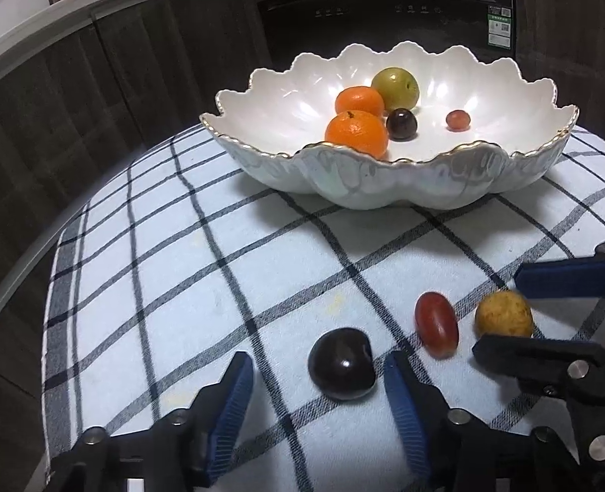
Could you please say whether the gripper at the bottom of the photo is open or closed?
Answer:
The gripper is open, with its fingers apart.
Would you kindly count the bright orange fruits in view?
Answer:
There are two bright orange fruits in view.
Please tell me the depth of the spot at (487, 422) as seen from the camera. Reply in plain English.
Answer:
Somewhere near 88 mm.
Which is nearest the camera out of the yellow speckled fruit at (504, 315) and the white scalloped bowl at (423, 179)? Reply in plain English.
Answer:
The yellow speckled fruit is nearer the lens.
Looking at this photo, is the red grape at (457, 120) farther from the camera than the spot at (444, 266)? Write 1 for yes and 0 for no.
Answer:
1
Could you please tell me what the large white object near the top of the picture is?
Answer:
A scalloped bowl with gold trim
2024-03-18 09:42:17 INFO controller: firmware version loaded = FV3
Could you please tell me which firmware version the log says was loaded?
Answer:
The log says firmware version FV3 was loaded.
